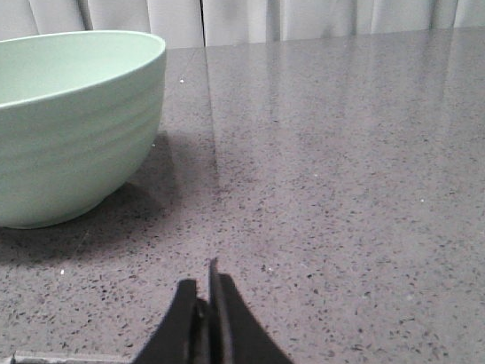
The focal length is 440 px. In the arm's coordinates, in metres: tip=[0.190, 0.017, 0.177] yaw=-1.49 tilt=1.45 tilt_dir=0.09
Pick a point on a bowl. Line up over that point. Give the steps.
Bowl: pixel (34, 131)
Spot straight below the gripper: below the image
Offset right in the image ≈ -0.079 m
Offset up in the image ≈ 0.108 m
Image right, in the arm's axes = (cos(yaw), sin(yaw)) = (cos(-1.49), sin(-1.49)) = (0.081, -0.997)
Image up, in the arm's axes = (-sin(yaw), cos(yaw)) = (0.997, 0.081)
Move = offset right × image right + offset up × image up = -0.079 × (0.081, -0.997) + 0.108 × (0.997, 0.081) = (0.101, 0.088) m
Target = tip + move = (0.190, 0.017) + (0.101, 0.088) = (0.291, 0.105) m
Length of the move = √(0.101² + 0.088²) = 0.134 m
Lined up to begin with (within 0.02 m)? 0.134 ≥ 0.02, so no
